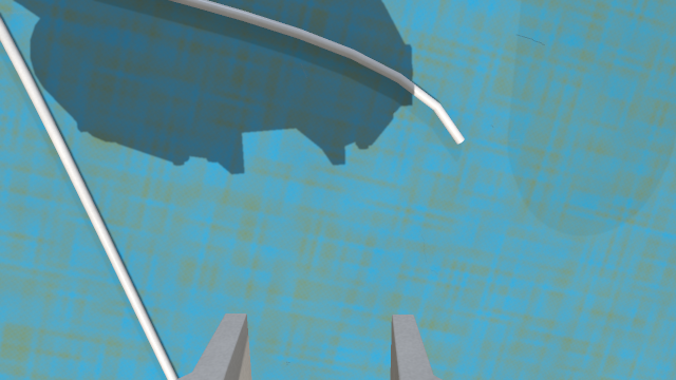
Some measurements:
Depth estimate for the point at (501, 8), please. 9.6 in
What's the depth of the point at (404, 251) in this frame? 10.1 in
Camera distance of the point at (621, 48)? 10.0 in
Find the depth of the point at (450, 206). 10.1 in
